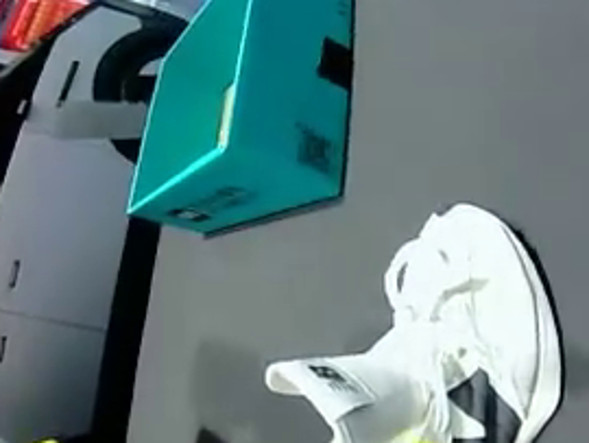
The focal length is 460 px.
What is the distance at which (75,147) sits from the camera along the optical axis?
2.467 meters

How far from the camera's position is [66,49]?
2.514 m

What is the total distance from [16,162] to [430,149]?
2.510m

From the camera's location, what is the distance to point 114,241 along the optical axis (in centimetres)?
252.2

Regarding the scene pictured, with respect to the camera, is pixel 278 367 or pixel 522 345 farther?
pixel 522 345

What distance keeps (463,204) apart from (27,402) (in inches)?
99.28

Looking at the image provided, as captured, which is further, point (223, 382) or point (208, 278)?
point (208, 278)

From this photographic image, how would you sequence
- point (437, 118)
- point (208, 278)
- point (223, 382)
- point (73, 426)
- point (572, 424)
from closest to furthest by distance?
point (572, 424) < point (437, 118) < point (223, 382) < point (208, 278) < point (73, 426)

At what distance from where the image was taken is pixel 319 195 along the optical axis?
49.7 cm

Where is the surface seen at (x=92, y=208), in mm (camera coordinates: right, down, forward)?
(-1146, -97, 2478)

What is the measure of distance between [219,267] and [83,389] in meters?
2.074

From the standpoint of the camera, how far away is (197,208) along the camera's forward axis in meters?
0.616

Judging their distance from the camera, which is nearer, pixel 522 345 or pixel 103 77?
pixel 522 345

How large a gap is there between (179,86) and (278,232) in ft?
1.236

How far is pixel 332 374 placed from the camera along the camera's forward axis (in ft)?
0.653

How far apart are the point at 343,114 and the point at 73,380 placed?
7.782 ft

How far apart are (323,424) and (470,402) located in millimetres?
223

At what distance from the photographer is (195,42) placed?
0.710 metres

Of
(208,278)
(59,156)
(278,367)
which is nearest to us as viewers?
(278,367)

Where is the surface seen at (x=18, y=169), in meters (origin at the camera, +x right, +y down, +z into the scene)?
(-1.522, -0.339, 2.259)

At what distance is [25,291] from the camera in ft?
7.157

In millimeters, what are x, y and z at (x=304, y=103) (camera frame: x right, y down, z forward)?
(12, -124, 475)

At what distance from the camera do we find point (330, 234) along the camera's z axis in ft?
1.606
